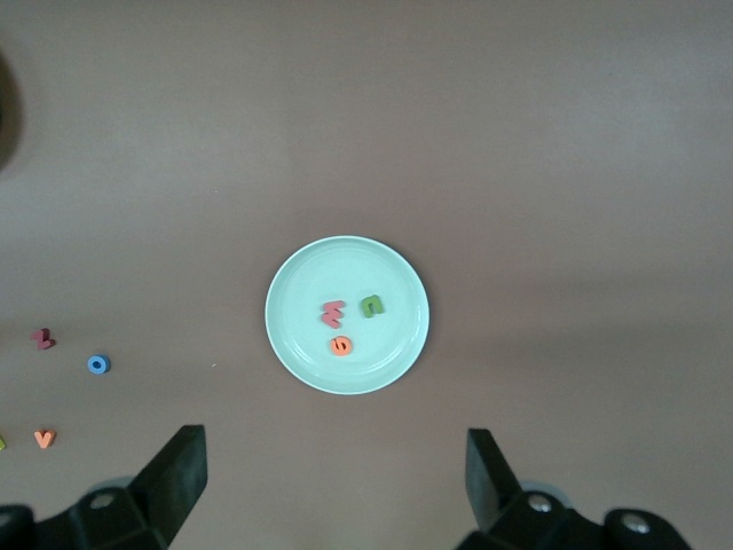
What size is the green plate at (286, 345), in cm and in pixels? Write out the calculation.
Physical size ≈ 20.0 cm
Edges: (265, 315), (430, 315)
Apparent size = 430 - 265 = 165 px
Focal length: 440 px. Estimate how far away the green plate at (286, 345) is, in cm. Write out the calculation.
Depth = focal length * physical size / apparent size = 440 * 20.0 / 165 = 53.3 cm
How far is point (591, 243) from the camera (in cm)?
53.0
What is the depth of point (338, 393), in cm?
55.6
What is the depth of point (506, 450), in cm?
58.3
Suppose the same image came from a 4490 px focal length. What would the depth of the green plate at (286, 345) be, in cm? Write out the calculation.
Depth = focal length * physical size / apparent size = 4490 * 20.0 / 165 = 544.2 cm
